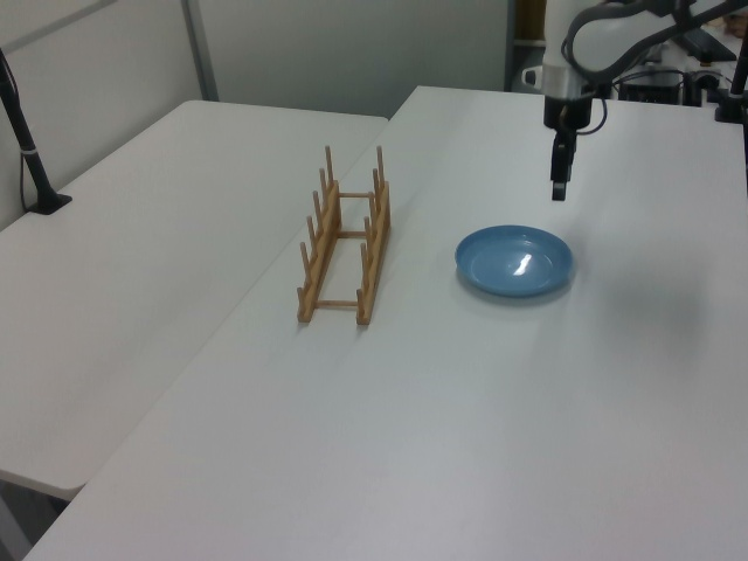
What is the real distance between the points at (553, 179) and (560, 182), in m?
0.024
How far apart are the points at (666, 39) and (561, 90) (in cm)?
20.8
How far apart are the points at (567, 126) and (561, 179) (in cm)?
8.4
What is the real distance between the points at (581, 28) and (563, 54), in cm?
11.6
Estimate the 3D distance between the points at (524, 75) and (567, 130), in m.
0.126
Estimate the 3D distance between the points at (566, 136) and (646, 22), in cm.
25.2
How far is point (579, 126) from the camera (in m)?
1.144
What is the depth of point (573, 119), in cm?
113.6
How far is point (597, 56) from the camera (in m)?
0.965
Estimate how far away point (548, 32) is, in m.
1.088
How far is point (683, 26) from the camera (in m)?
0.906
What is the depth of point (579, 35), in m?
0.973
